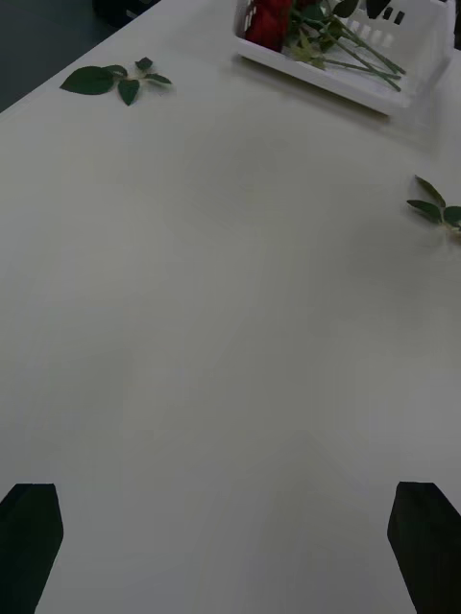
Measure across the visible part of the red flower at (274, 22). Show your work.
Actual size ≈ 6.3 cm
Endpoints: (253, 17), (287, 26)
Size in the image = sqrt((287 - 253)^2 + (26 - 17)^2) = 35 px
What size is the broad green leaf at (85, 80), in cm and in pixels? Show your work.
Actual size ≈ 6.8 cm
Endpoints: (65, 80), (113, 80)
Size in the image = 113 - 65 = 48 px
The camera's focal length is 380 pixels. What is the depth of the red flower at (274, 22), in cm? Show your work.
Depth = focal length * actual size / size in the image = 380 * 6.3 / 35 = 68.4 cm
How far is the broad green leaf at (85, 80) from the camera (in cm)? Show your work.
Depth = focal length * actual size / size in the image = 380 * 6.8 / 48 = 53.8 cm
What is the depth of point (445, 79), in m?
0.80
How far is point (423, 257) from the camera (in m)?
0.51
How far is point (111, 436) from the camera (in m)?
0.32
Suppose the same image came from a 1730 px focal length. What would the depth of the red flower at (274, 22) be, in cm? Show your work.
Depth = focal length * actual size / size in the image = 1730 * 6.3 / 35 = 311.4 cm
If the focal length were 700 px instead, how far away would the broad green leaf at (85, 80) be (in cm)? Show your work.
Depth = focal length * actual size / size in the image = 700 * 6.8 / 48 = 99.2 cm
